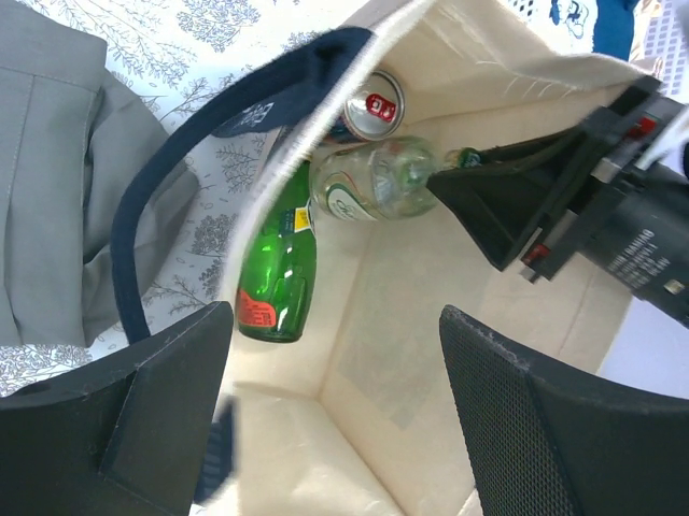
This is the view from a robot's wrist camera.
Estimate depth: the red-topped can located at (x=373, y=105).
31.1 centimetres
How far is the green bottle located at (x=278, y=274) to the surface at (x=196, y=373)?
25.9 centimetres
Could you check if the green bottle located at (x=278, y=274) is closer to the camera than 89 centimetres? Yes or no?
yes
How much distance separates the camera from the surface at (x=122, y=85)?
33.5 centimetres
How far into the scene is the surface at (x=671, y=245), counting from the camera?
18.4 centimetres
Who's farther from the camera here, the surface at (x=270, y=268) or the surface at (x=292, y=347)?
the surface at (x=292, y=347)
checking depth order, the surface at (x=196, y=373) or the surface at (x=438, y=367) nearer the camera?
the surface at (x=196, y=373)
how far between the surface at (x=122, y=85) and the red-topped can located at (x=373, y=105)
20.2 centimetres
